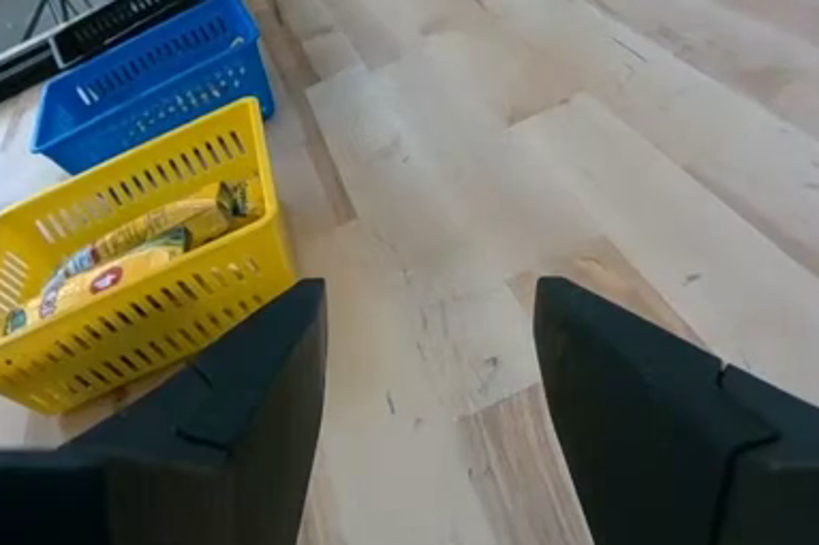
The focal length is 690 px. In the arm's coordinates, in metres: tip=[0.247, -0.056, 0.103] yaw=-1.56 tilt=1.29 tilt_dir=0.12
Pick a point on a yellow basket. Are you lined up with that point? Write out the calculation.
Yellow basket: pixel (144, 325)
Going straight down, the gripper lands: below the image
Error right in the image: about -0.147 m
Error up in the image: about 0.117 m
Image right, in the arm's axes = (cos(yaw), sin(yaw)) = (cos(-1.56), sin(-1.56)) = (0.011, -1.000)
Image up, in the arm's axes = (-sin(yaw), cos(yaw)) = (1.000, 0.011)
Move = error right * image right + error up * image up = -0.147 * (0.011, -1.000) + 0.117 * (1.000, 0.011) = (0.115, 0.148) m
Goal = tip + move = (0.247, -0.056) + (0.115, 0.148) = (0.362, 0.092) m
Distance to move = sqrt(0.115^2 + 0.148^2) = 0.187 m
Lined up (within 0.02 m)? 0.187 >= 0.02, so no
